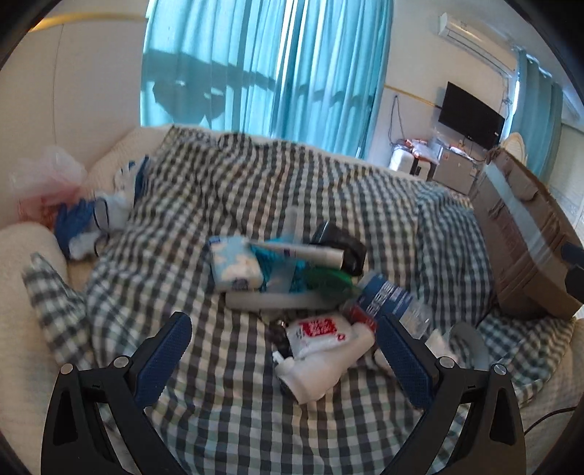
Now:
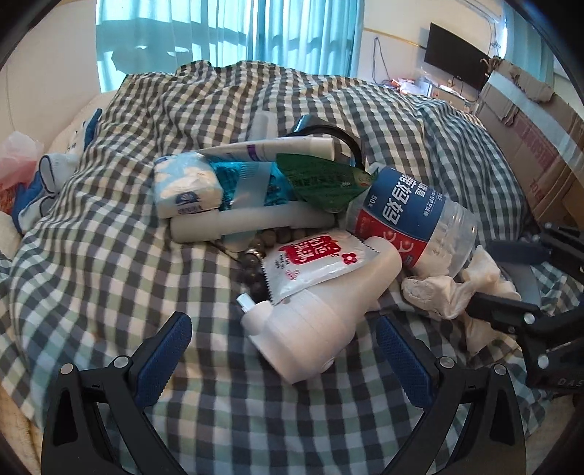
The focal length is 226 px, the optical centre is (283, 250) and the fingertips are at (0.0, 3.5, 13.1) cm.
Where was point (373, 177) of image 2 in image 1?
[364, 287]
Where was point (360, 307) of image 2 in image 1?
[344, 366]
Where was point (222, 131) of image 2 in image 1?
[260, 218]
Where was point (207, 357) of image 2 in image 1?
[249, 386]
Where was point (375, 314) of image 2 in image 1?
[353, 369]
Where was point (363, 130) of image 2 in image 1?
[368, 229]
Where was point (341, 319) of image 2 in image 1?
[332, 372]
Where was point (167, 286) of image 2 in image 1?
[222, 338]
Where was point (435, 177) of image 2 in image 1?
[417, 270]
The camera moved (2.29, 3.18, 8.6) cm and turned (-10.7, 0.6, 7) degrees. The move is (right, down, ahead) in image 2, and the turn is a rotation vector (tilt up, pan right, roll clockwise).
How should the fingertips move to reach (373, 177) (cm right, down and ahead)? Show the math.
Match in image 1: (364, 287)
Lens distortion: too large to triangulate
Depth by eye ≈ 12.8 cm
Right of the camera ≈ 5.7 cm
Down from the camera ≈ -4.6 cm
Offset = (right, down, depth) − fingertips = (5.7, -4.6, 12.8) − (0.0, 3.5, 13.1) = (5.7, -8.1, -0.3) cm
Would closing now pinch that exact spot? no
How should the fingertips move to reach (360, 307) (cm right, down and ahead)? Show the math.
Match in image 1: (344, 366)
Lens distortion: too large to triangulate
Depth by eye ≈ 11.2 cm
Right of the camera ≈ 4.1 cm
Down from the camera ≈ 3.0 cm
Offset = (right, down, depth) − fingertips = (4.1, 3.0, 11.2) − (0.0, 3.5, 13.1) = (4.1, -0.5, -1.9) cm
Would closing now pinch that exact spot? maybe
